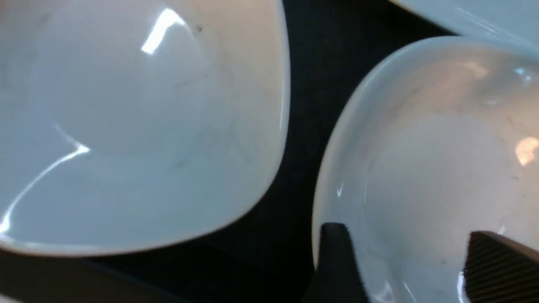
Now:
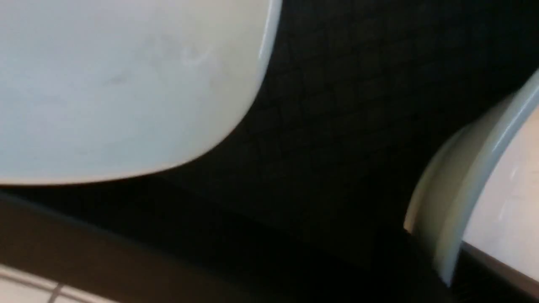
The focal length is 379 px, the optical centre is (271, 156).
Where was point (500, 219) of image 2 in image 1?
hidden
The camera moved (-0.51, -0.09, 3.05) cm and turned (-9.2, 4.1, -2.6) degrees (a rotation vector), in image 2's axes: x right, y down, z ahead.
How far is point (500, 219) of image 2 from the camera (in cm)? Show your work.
Same point in image 1: hidden, so can't triangulate
Depth by eye ≈ 15.8 cm
